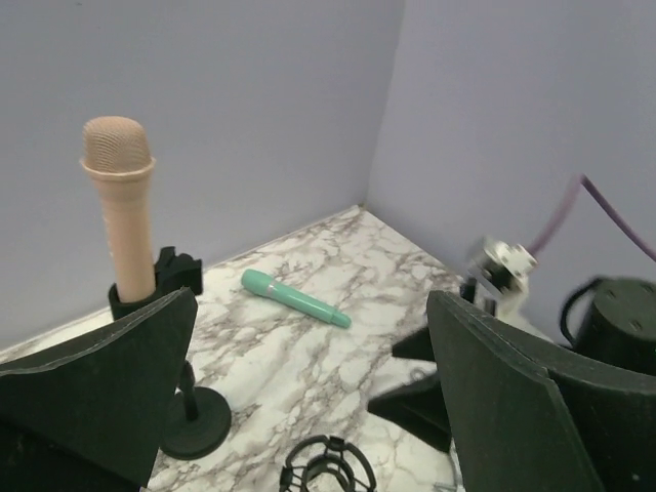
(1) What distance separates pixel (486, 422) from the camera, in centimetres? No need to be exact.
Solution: 10 cm.
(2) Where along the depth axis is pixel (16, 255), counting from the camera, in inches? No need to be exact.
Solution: 23 in.
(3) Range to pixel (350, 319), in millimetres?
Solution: 781 mm.
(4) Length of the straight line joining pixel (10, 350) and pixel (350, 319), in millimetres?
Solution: 582 mm.
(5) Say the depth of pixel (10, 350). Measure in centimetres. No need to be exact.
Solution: 66 cm.
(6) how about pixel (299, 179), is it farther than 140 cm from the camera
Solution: Nope.
